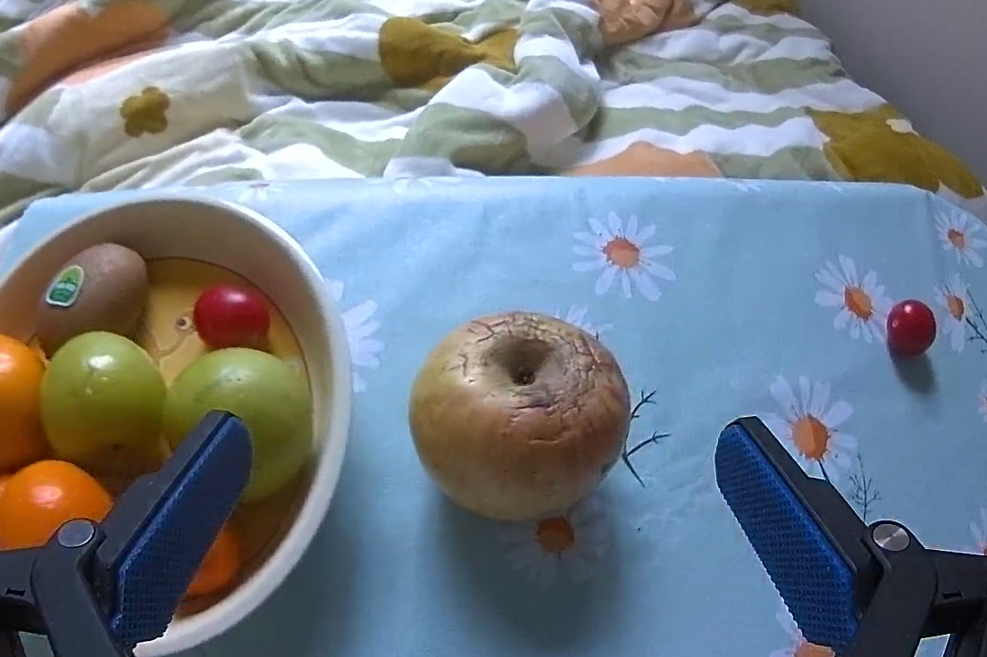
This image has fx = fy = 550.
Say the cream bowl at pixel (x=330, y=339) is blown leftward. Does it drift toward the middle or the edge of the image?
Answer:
the edge
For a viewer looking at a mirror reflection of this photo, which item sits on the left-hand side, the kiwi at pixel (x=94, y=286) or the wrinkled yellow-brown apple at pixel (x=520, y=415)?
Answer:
the wrinkled yellow-brown apple
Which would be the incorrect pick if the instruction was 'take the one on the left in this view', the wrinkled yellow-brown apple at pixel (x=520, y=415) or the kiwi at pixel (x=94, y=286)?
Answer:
the wrinkled yellow-brown apple
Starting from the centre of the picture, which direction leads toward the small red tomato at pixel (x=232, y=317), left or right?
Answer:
left
